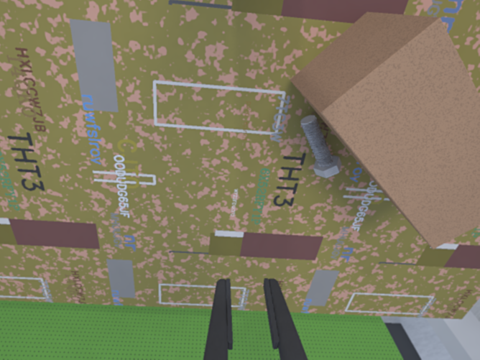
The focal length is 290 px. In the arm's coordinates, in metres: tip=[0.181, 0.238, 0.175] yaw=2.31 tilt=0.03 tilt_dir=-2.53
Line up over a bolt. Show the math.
Bolt: pixel (320, 149)
Where the gripper would land: (230, 131)
Gap right in the picture: about 0.090 m
Gap up in the picture: about -0.012 m
Picture right, in the arm's axes = (cos(yaw), sin(yaw)) = (cos(2.31), sin(2.31)) = (-0.674, 0.739)
Picture up, in the arm's axes = (-sin(yaw), cos(yaw)) = (-0.739, -0.674)
Move = gap right * picture right + gap up * picture up = 0.090 * (-0.674, 0.739) + (-0.012) * (-0.739, -0.674) = (-0.052, 0.075) m
Goal = tip + move = (0.181, 0.238) + (-0.052, 0.075) = (0.129, 0.313) m
Length of the move = sqrt((-0.052)^2 + 0.075^2) = 0.091 m
Lined up to begin with (within 0.02 m)? 0.091 >= 0.02, so no
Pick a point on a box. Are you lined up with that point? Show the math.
Box: pixel (404, 117)
Where the gripper would land: (230, 131)
Gap right in the picture: about 0.114 m
Gap up in the picture: about 0.050 m
Picture right, in the arm's axes = (cos(yaw), sin(yaw)) = (cos(2.31), sin(2.31)) = (-0.674, 0.739)
Picture up, in the arm's axes = (-sin(yaw), cos(yaw)) = (-0.739, -0.674)
Move = gap right * picture right + gap up * picture up = 0.114 * (-0.674, 0.739) + 0.050 * (-0.739, -0.674) = (-0.114, 0.051) m
Goal = tip + move = (0.181, 0.238) + (-0.114, 0.051) = (0.067, 0.289) m
Length of the move = sqrt((-0.114)^2 + 0.051^2) = 0.125 m
Lined up (within 0.02 m)? 0.125 >= 0.02, so no
